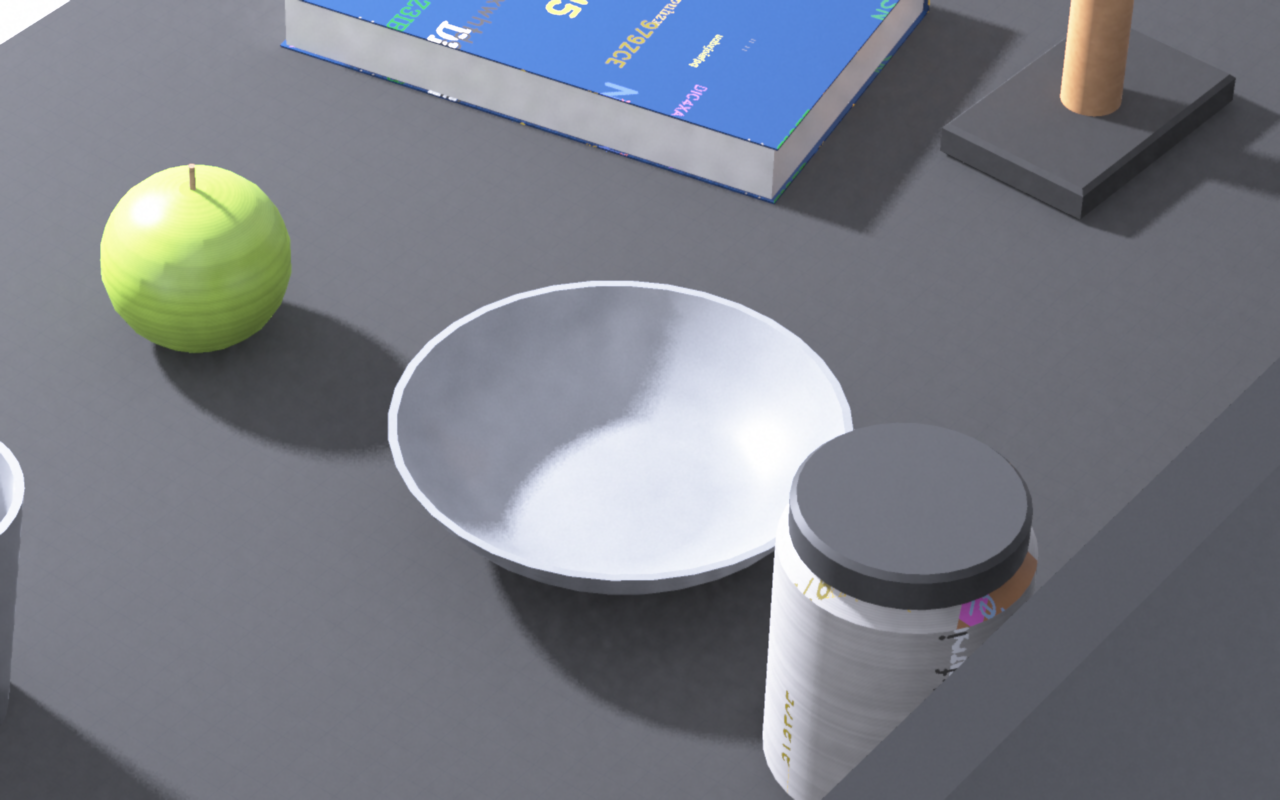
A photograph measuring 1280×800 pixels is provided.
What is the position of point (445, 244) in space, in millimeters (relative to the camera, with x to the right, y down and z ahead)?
(-74, -59, 1572)

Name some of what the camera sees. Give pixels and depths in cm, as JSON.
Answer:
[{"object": "bowl", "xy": [613, 433], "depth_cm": 148.2}]

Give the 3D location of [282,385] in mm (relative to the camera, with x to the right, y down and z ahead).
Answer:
(-131, -5, 1504)

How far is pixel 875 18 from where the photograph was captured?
1.650m

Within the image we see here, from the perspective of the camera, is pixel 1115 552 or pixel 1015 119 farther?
pixel 1015 119

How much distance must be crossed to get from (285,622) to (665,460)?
15.5 cm

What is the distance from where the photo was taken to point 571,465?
1.468m

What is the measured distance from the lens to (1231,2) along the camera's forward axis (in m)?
1.714

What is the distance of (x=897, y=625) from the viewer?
127.2cm

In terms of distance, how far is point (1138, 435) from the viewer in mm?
1496

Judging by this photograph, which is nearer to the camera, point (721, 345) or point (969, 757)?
point (969, 757)

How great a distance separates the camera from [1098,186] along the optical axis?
1.592 m

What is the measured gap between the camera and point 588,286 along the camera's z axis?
149.4 centimetres

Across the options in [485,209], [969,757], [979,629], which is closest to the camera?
[969,757]

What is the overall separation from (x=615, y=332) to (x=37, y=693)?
0.258m

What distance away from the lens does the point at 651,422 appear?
58.55 inches

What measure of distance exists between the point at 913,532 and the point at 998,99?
39.0cm

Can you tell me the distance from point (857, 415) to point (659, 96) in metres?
0.177
